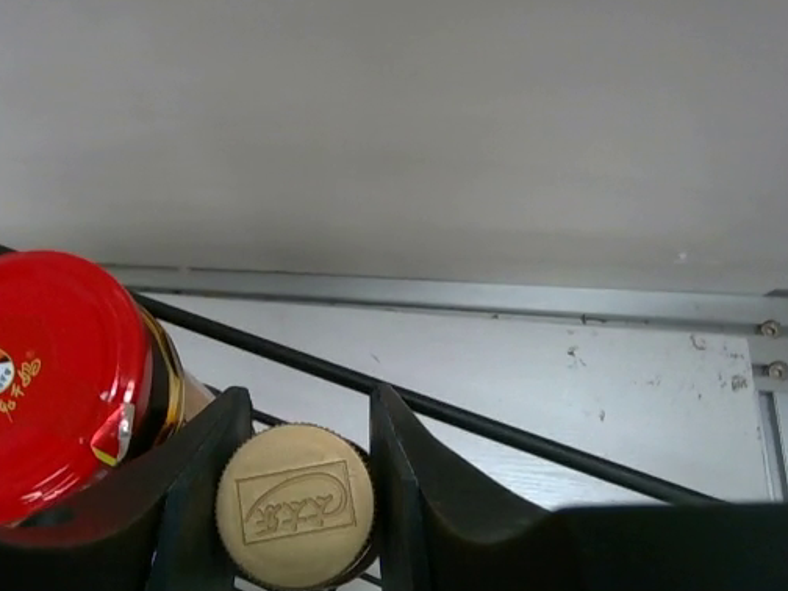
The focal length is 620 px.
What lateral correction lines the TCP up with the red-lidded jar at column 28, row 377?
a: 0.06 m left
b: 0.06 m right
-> a
